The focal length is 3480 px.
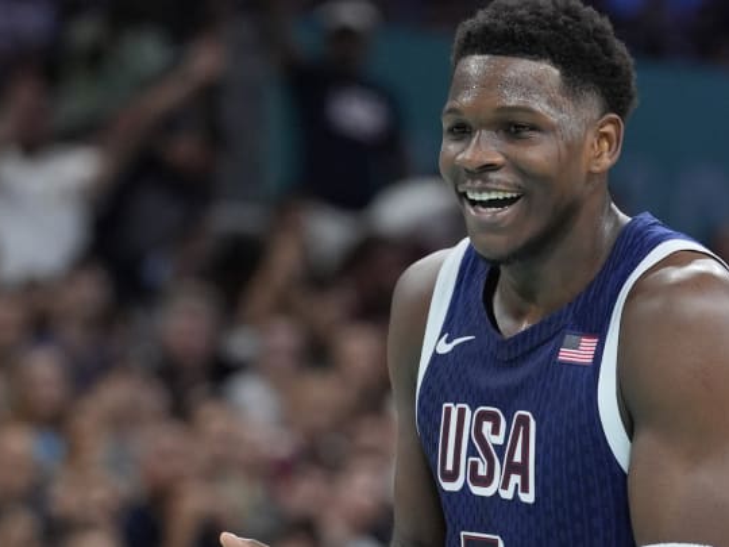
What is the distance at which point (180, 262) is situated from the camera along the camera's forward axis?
56.9 ft

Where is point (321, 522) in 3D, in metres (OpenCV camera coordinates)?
(-0.17, 0.98, 13.77)

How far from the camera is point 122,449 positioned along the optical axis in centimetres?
1427

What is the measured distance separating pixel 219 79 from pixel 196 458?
488 centimetres

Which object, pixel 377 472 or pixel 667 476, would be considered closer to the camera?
pixel 667 476

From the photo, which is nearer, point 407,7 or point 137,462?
point 137,462

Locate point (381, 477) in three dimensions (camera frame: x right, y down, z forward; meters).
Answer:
(0.07, 0.85, 14.45)

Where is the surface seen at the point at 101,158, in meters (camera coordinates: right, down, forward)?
(-1.34, -0.58, 17.72)

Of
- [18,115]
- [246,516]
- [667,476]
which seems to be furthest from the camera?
[18,115]

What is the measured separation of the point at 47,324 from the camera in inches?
617

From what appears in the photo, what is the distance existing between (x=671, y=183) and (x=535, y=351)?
14559mm

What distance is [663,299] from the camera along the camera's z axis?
19.3ft

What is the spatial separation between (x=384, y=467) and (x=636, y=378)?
8.89 meters

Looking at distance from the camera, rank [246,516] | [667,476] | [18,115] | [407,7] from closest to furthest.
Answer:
1. [667,476]
2. [246,516]
3. [18,115]
4. [407,7]

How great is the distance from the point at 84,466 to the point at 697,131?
27.8ft

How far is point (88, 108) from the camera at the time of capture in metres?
18.6

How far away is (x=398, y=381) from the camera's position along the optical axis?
6.98 m

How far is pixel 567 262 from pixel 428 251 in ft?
39.9

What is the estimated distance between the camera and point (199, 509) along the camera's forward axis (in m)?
13.1

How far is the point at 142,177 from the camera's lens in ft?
57.6

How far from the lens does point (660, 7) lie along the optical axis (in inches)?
928

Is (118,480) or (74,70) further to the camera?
(74,70)

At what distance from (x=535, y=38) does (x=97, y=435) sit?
7.79 meters
